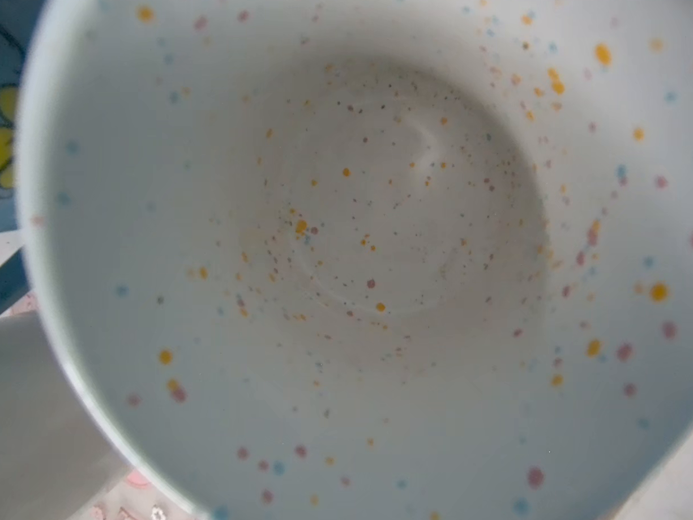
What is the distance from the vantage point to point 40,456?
0.141 meters

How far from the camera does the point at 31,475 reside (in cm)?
13.8

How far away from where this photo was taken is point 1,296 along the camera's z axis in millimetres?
147

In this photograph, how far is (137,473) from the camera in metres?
0.217

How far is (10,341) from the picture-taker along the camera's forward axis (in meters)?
0.155

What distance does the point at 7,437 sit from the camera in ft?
0.439

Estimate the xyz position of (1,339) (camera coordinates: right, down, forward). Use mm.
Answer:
(-126, 27, 155)

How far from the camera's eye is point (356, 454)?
0.207 ft

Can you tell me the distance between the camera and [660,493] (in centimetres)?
13.3

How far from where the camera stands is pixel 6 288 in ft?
0.486

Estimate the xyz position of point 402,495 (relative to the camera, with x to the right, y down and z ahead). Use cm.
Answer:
(0.9, 3.3, 5.7)
